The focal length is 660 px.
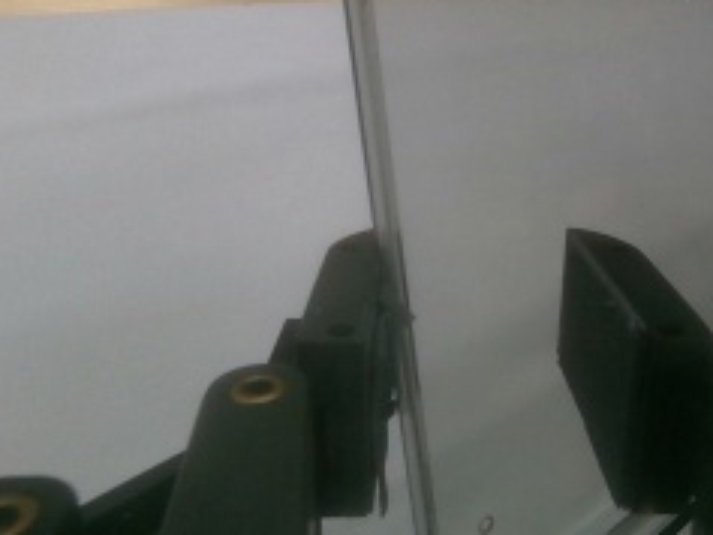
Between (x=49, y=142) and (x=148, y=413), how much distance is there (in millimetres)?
95

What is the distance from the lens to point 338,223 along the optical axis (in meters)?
0.216

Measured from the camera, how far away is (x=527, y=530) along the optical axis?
0.123 metres

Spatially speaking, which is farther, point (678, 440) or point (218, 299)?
point (218, 299)

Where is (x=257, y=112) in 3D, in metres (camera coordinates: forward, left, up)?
(0.238, 0.035, 0.056)

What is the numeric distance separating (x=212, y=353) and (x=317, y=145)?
9.3cm

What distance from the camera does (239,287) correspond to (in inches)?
7.53

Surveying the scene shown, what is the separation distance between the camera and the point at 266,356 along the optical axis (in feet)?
0.591

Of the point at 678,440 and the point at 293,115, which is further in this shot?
the point at 293,115

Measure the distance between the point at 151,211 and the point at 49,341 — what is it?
49mm

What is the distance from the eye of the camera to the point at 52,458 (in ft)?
0.495

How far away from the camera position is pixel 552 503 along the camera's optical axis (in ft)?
0.419

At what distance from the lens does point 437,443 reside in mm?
114

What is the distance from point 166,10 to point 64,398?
0.542 ft

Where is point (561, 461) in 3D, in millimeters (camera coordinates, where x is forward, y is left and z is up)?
(131, -42, -39)

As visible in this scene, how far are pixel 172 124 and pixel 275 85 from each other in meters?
0.046

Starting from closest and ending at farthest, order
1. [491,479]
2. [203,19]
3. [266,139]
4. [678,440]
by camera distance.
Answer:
[678,440] < [491,479] < [266,139] < [203,19]

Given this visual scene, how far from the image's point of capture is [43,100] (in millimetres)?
214

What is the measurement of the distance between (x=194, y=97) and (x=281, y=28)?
0.204ft

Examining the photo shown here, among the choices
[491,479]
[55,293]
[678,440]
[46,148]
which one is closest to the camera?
[678,440]

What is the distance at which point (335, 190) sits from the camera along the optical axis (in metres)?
0.225

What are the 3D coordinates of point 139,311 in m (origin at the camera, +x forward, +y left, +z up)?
(0.178, 0.056, -0.011)

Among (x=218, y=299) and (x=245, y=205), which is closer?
(x=218, y=299)
